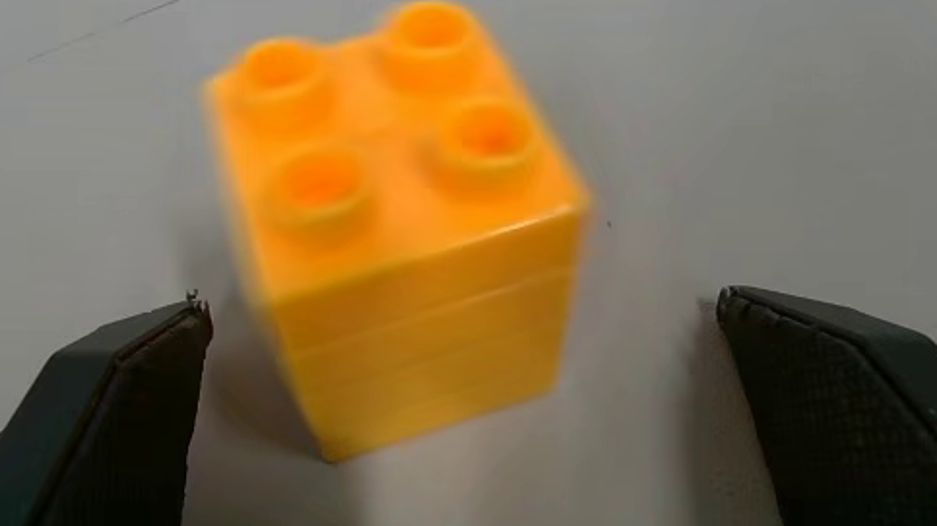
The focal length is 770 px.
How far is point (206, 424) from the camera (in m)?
0.098
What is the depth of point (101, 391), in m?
0.069
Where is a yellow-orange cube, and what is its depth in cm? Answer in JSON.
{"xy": [396, 222], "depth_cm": 7.3}
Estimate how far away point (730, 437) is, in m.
0.093
